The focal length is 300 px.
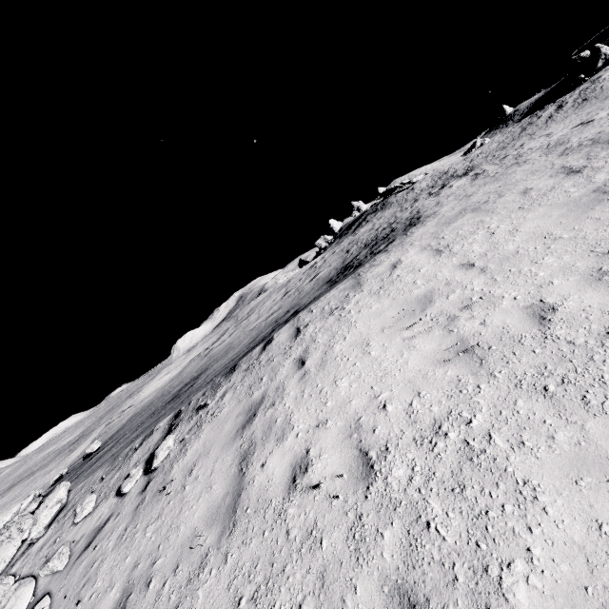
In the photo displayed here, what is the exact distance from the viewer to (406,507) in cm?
311

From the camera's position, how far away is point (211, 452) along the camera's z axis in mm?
5852

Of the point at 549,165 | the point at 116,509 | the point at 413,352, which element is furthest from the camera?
the point at 549,165

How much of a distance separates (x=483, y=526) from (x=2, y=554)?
1050 centimetres

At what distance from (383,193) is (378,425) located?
40.1m

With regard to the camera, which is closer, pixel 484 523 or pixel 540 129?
pixel 484 523

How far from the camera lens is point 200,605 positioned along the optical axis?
3576 millimetres

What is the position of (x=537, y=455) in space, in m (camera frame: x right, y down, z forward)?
(2.22, 1.44, 2.90)

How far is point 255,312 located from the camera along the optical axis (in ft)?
80.8

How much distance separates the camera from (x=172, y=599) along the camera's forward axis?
12.7 feet

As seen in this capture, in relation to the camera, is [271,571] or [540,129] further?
[540,129]

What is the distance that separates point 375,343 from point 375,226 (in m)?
20.7

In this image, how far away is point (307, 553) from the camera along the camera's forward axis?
10.9ft

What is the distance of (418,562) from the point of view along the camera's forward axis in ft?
8.88

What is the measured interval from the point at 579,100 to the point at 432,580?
28.8 meters

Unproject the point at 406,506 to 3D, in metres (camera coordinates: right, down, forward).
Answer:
(1.05, 2.07, 3.11)

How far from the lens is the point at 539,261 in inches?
212

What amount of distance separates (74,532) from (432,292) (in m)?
9.31

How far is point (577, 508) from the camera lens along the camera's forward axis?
96.1 inches

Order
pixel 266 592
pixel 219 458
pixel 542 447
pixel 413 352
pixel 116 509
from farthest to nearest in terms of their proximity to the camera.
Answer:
pixel 116 509, pixel 219 458, pixel 413 352, pixel 266 592, pixel 542 447

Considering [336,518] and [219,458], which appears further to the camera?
[219,458]

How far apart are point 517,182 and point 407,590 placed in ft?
37.3

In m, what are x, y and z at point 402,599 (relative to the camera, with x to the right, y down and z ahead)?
(0.83, 2.50, 2.57)
